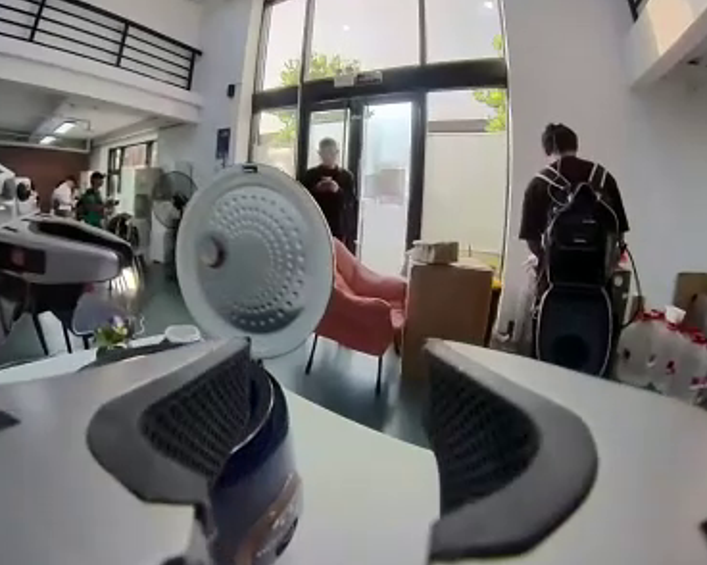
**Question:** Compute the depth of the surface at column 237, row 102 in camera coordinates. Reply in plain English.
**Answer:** Roughly 3.49 m.

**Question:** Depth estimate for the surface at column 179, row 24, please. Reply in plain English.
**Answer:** Close to 3.08 m.

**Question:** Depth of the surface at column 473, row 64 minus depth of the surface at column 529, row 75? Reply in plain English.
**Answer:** About 0.32 m.

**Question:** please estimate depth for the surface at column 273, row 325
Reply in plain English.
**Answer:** Depth: 0.40 m.

